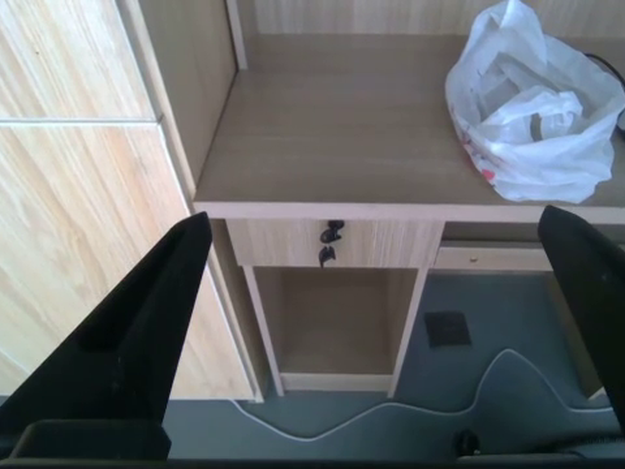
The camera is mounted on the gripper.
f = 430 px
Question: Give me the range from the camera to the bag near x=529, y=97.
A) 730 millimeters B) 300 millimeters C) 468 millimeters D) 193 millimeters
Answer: C

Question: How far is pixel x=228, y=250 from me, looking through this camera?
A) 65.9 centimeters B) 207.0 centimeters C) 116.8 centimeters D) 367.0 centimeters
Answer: A

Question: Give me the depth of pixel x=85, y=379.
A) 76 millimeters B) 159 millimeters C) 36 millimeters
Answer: A

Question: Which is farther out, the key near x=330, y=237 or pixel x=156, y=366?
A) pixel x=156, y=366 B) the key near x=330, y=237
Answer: B

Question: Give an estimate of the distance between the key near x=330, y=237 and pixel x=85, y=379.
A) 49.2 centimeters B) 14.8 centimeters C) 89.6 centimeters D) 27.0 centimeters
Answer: A

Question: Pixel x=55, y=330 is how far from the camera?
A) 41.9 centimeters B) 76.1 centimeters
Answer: B

